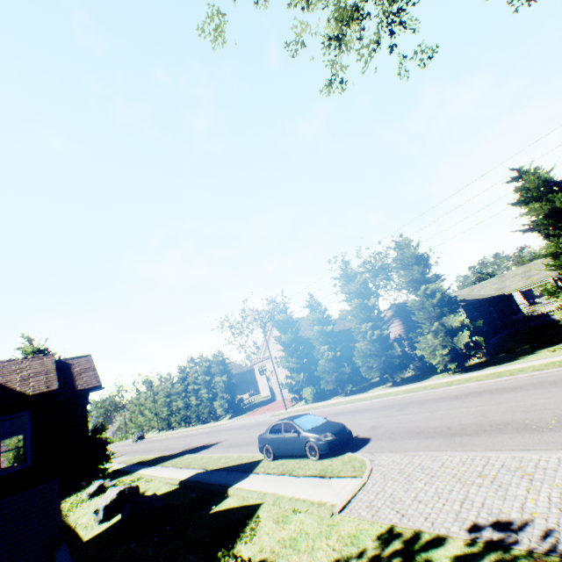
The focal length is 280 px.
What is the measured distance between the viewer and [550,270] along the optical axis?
1634cm

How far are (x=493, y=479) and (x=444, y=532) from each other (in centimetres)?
194

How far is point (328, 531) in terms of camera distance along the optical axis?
6.41m

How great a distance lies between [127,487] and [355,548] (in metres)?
15.4

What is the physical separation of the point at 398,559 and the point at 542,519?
2510mm

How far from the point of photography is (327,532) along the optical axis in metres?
6.41

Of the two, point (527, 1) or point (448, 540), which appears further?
point (527, 1)

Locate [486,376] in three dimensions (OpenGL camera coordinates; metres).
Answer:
(11.63, -5.38, -15.87)

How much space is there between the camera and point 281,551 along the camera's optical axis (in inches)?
246

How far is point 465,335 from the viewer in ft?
61.3

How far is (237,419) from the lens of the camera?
3894cm

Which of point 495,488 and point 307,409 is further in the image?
point 307,409

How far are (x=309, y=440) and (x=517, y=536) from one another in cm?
772

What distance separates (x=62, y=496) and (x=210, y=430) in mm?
15907

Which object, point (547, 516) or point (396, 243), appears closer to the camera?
point (547, 516)

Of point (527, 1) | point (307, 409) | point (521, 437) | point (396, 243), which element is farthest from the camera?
point (307, 409)

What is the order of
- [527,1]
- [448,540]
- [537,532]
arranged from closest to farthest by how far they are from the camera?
[537,532] < [448,540] < [527,1]

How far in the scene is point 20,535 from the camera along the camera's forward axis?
10133 mm

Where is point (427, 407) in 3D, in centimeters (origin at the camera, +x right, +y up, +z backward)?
(720, -625, -1384)

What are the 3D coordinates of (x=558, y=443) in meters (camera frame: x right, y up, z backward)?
(6.77, -3.98, -6.87)

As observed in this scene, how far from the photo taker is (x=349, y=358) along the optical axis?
2817cm

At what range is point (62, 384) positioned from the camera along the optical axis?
13.1 meters

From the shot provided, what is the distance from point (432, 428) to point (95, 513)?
57.7ft
